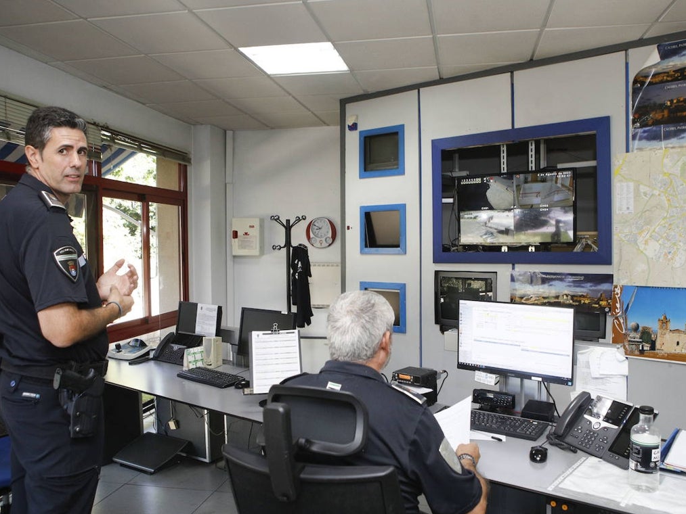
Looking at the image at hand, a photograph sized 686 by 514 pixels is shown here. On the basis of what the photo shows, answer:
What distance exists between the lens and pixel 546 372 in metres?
2.08

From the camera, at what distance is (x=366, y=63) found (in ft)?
12.4

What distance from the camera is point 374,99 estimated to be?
445 cm

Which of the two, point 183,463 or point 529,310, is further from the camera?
point 183,463

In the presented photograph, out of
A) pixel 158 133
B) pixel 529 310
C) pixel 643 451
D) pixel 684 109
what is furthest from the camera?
pixel 158 133

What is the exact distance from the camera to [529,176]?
12.1ft

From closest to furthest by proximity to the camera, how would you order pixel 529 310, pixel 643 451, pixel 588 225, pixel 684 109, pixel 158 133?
1. pixel 643 451
2. pixel 529 310
3. pixel 684 109
4. pixel 588 225
5. pixel 158 133

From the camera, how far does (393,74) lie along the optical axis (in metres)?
3.98

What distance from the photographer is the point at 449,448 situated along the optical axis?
53.3 inches

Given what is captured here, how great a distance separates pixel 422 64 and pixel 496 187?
111 centimetres

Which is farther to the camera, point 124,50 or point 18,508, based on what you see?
point 124,50

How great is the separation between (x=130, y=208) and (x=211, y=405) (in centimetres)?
301

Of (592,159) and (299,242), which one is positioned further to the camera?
(299,242)

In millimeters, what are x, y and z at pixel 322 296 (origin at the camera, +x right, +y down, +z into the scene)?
(-240, 456, 5614)

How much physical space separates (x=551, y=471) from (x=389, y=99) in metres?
3.44

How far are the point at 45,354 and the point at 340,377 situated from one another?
1.02 meters

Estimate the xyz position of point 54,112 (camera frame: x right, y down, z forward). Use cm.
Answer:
(-100, -50, 171)

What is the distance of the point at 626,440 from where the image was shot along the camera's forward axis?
1.74 m

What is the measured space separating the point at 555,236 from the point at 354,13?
210 cm

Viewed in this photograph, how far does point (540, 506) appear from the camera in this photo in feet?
6.93

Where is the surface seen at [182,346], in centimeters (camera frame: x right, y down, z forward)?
(-116, 65, 356)

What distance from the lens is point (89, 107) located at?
423 cm

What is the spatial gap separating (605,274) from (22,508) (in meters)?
3.48
